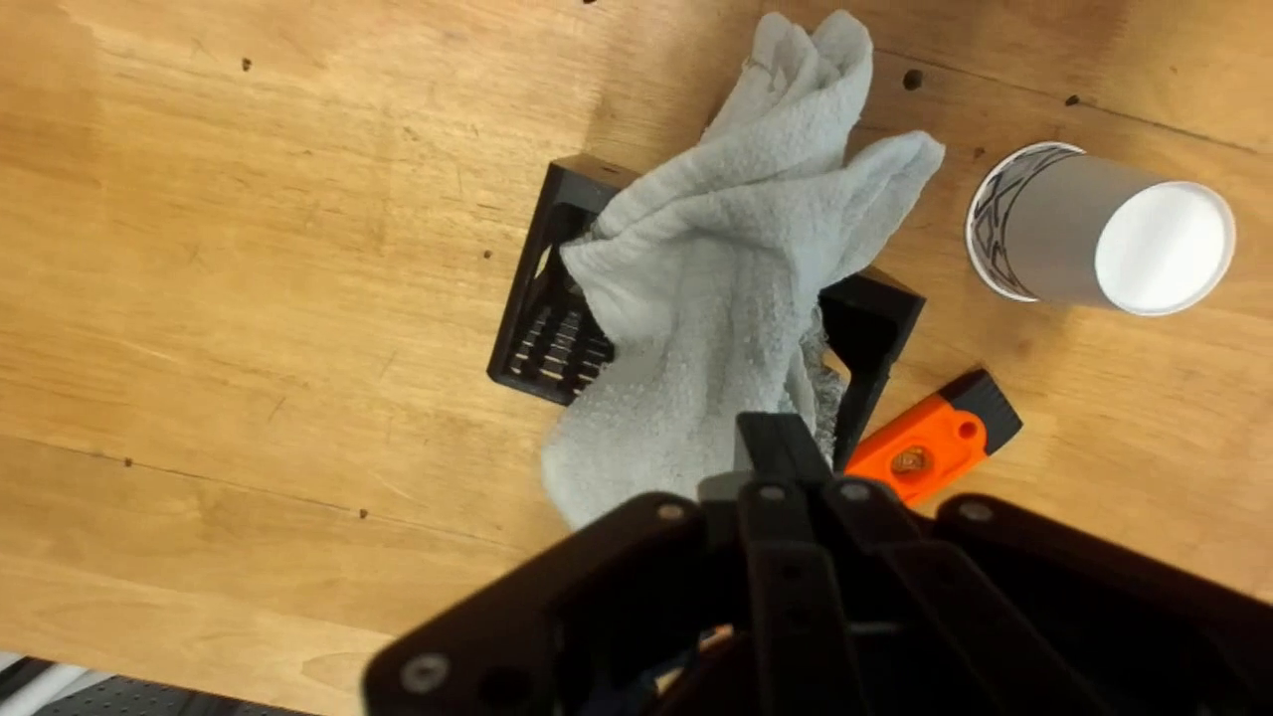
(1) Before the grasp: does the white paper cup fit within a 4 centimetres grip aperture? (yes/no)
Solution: no
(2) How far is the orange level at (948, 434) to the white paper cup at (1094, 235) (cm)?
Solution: approx 14 centimetres
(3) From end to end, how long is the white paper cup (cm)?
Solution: Around 11 centimetres long.
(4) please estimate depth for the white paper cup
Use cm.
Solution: About 28 centimetres from the camera.
